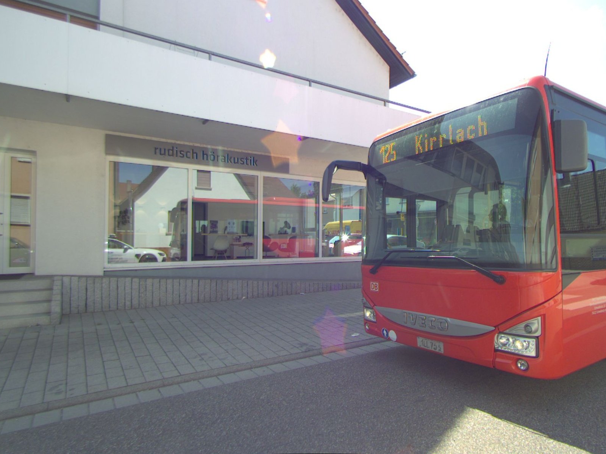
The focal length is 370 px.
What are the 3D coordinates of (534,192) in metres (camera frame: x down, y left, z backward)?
(-0.34, -2.34, -3.66)

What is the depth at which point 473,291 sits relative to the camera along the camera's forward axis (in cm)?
348

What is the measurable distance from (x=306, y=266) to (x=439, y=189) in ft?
22.6

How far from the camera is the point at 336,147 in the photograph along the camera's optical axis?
929 cm

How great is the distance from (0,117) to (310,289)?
7.19 metres

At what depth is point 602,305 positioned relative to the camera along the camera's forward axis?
11.9 feet

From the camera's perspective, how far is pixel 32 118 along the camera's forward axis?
753 cm

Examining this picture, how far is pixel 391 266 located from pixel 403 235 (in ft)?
4.59

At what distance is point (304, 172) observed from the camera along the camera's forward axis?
10.7 m

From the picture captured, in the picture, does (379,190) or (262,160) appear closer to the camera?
(379,190)

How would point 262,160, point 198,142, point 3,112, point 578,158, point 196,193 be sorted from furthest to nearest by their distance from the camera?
point 196,193, point 262,160, point 198,142, point 3,112, point 578,158

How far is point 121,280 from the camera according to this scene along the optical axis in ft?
24.2

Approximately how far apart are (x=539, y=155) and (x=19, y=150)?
8.86 metres

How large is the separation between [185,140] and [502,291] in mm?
7674

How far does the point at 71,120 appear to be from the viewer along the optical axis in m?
7.68

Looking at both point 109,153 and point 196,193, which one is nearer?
point 109,153

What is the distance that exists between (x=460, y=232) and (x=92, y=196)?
24.0ft

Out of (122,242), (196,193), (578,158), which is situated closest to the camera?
(578,158)

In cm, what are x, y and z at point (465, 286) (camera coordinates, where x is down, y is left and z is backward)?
(56, -159, -357)

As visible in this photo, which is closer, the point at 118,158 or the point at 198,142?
the point at 118,158

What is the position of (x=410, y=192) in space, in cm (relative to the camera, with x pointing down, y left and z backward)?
(-40, -130, -444)

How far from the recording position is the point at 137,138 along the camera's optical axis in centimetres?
841

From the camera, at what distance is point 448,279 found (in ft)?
12.3
